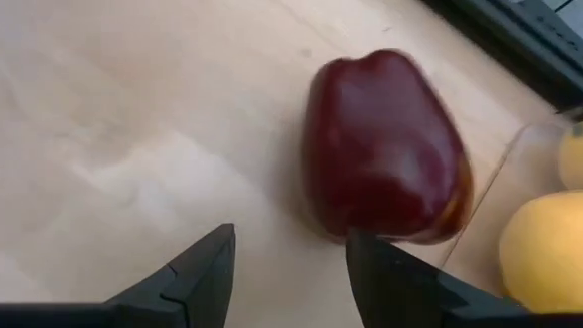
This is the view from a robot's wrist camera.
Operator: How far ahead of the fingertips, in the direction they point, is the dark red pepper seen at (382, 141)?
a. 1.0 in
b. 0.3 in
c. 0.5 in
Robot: a. 1.0 in
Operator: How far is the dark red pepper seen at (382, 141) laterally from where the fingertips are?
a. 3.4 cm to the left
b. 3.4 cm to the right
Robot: b. 3.4 cm to the right
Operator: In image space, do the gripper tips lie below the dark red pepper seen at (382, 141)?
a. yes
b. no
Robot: a. yes
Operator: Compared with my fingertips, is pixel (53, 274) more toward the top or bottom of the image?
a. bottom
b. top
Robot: a. bottom
